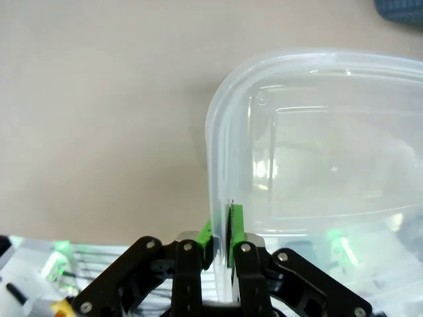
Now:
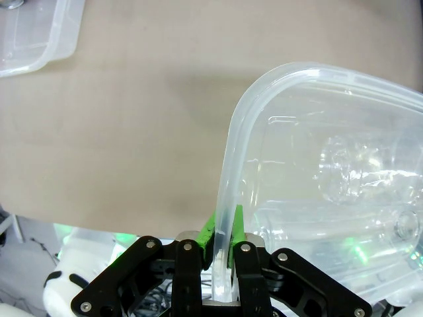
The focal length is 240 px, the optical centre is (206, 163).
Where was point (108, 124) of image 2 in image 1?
out of view
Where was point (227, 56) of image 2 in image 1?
[38, 17]
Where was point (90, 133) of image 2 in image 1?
out of view
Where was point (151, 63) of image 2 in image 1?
out of view
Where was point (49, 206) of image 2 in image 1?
out of view
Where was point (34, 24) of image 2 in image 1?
out of view
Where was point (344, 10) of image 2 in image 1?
out of view
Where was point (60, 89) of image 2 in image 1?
out of view
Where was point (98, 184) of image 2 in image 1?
out of view
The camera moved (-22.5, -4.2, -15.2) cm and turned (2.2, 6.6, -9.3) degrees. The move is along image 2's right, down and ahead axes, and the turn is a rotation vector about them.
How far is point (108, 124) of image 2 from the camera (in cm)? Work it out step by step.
In image 1: out of view, so can't triangulate
Depth by eye ≈ 32.7 cm
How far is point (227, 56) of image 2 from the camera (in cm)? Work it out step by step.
In image 1: (38, 17)
Lens distortion: too large to triangulate
Depth by eye ≈ 33.4 cm
